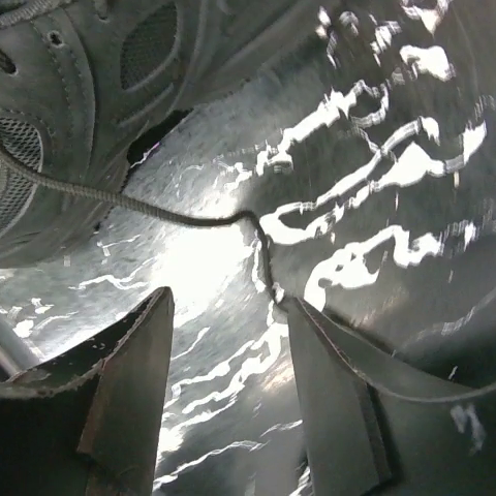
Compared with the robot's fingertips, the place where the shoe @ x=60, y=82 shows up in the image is higher.
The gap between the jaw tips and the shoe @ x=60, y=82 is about 9.1cm.
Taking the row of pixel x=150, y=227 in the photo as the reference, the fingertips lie below it.
